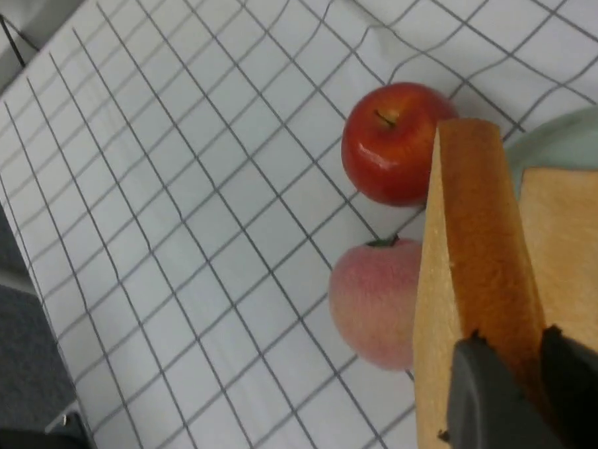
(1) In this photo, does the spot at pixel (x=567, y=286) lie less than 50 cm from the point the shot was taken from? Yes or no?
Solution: yes
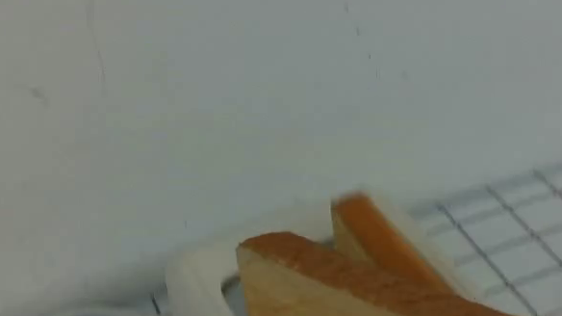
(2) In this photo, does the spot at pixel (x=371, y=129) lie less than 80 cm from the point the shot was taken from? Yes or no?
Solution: yes
